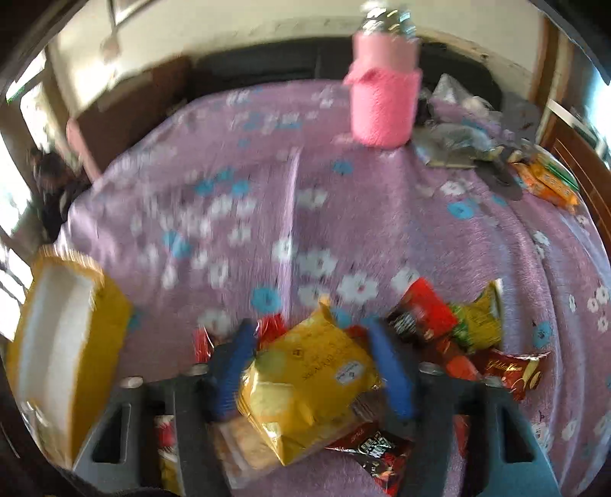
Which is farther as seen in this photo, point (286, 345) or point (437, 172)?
point (437, 172)

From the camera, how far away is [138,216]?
0.209 meters

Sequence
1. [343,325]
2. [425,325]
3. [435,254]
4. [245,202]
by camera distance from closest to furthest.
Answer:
[425,325], [343,325], [435,254], [245,202]

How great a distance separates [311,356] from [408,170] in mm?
214

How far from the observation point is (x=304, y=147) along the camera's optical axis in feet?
0.823

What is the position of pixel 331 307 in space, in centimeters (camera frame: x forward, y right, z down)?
(15.4, 1.3, 2.9)

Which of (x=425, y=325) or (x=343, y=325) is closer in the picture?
(x=425, y=325)

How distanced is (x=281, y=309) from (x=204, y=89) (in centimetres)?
156.6

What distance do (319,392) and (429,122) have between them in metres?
0.355

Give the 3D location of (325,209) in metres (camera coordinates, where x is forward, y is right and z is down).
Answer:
(0.196, 0.012, -0.046)

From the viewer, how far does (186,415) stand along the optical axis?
0.164 ft

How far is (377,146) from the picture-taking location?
253 millimetres

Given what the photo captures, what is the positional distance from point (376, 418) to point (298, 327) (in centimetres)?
6.8

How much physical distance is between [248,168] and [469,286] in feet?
0.765

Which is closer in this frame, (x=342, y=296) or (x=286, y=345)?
(x=286, y=345)

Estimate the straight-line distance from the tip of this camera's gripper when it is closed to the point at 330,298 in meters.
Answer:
0.033

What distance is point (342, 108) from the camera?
1.053 feet

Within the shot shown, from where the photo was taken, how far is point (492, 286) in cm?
12.3

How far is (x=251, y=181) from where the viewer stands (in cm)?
21.9

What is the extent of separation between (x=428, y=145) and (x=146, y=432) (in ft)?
1.147

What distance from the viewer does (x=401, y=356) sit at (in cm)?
8.1

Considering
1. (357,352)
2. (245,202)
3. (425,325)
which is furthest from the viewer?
(245,202)

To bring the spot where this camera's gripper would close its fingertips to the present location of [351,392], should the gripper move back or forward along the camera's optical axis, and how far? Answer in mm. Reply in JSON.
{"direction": "back", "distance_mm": 35}

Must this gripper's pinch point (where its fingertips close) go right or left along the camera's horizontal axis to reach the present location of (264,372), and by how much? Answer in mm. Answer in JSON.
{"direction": "left", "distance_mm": 22}

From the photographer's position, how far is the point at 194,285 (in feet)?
0.554

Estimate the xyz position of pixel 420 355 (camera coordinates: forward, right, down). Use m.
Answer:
(0.118, 0.062, 0.053)

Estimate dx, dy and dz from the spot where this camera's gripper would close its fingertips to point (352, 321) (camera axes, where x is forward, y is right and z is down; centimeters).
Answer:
(1.9, 2.5, 0.1)
